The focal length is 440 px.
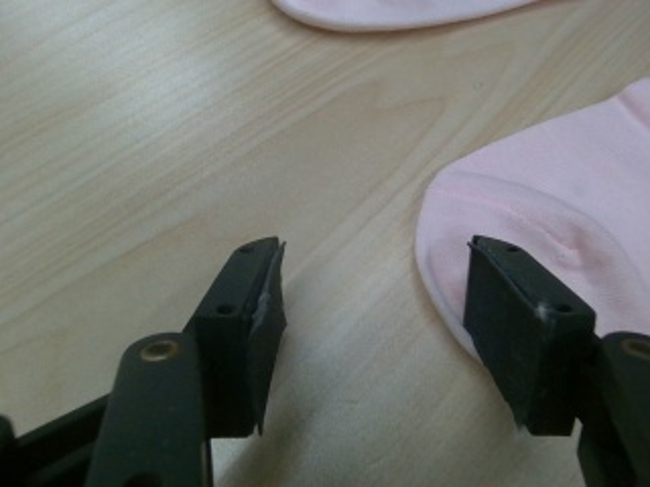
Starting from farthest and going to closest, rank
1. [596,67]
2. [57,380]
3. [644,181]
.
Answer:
[596,67] > [644,181] > [57,380]

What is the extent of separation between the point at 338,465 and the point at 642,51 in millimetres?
178

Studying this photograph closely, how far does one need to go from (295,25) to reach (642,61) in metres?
0.130

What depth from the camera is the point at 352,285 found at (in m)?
0.118

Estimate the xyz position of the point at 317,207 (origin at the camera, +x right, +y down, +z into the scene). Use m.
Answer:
(-0.002, -0.010, 0.131)

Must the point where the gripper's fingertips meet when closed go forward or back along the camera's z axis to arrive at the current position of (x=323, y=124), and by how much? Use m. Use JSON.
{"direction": "forward", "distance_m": 0.033}

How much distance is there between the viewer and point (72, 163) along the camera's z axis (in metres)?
0.141

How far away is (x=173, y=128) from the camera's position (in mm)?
147

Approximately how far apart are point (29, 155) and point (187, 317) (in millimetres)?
82

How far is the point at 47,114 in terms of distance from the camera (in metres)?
0.152

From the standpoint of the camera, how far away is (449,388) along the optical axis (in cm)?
10.5

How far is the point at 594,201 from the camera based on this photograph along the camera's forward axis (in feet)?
0.378

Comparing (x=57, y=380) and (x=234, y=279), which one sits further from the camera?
(x=57, y=380)

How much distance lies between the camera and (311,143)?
14.3cm

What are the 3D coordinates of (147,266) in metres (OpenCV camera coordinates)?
(-0.049, 0.006, 0.122)

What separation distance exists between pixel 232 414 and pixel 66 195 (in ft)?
0.324

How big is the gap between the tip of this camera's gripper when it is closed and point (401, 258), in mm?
13

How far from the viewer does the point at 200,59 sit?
16.4cm

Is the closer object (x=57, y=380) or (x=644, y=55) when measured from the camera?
(x=57, y=380)

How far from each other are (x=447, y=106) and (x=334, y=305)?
0.081 m

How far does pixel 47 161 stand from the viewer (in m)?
0.142

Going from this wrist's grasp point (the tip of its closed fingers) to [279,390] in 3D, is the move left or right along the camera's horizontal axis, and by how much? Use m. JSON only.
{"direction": "left", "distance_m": 0.023}

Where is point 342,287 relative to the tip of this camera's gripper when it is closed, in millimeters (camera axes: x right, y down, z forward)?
(-7, 4, 5)

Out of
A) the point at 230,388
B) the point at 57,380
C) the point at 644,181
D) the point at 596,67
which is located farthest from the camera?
the point at 596,67

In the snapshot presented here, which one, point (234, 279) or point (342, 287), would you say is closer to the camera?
point (234, 279)

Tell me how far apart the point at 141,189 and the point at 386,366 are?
90 mm

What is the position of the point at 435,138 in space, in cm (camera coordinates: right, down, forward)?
(3.6, -3.4, 14.2)
